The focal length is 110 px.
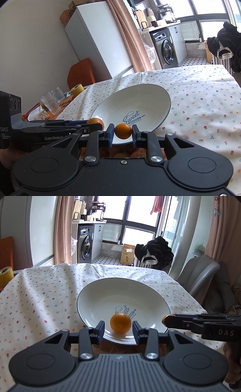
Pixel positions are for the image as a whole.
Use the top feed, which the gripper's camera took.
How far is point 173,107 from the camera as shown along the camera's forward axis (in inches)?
10.16

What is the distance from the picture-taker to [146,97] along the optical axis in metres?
0.304

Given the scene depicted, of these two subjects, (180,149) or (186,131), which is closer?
(180,149)

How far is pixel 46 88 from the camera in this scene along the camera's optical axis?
1151 millimetres

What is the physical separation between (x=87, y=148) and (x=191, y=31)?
9.619ft

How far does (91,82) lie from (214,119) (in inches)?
43.63

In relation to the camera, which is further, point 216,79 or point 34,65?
point 34,65

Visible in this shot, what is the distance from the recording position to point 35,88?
1055 mm

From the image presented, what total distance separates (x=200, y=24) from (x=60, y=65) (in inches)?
110.66

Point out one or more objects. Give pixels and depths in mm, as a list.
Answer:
- yellow tape roll (77, 89): 612 mm

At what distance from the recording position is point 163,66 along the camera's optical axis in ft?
5.409

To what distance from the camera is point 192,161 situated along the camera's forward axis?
0.047m

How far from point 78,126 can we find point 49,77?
1349 mm

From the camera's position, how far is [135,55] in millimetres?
1222

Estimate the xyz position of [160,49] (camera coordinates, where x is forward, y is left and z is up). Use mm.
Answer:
(1544, -561, 773)

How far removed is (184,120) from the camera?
8.24 inches

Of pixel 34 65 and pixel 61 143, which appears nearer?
pixel 61 143

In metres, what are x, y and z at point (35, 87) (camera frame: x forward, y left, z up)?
(1.051, 1.077, 0.148)
